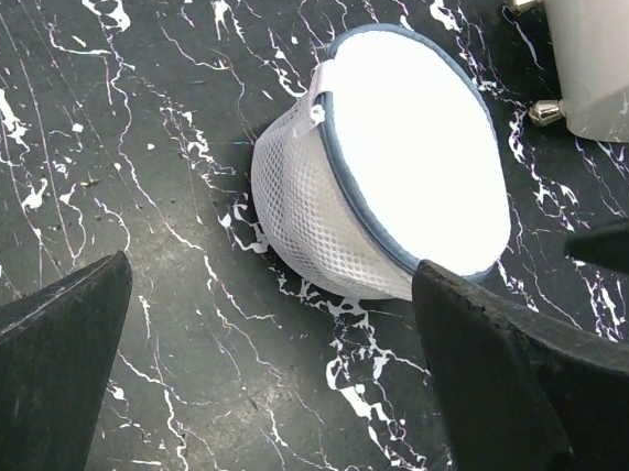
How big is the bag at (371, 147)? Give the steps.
True size ≈ 15.2 cm
Endpoints: (348, 32), (401, 298)
Size in the image = √((401 − 348)² + (298 − 32)²) = 271 px
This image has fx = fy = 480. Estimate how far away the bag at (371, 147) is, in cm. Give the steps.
Distance from the camera = focal length × true size / size in the image = 480 × 15.2 / 271 = 26.9 cm
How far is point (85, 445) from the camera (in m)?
0.117
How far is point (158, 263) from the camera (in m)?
0.315
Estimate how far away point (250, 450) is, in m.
0.309
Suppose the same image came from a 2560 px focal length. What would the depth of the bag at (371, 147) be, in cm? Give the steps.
Distance from the camera = focal length × true size / size in the image = 2560 × 15.2 / 271 = 143.6 cm
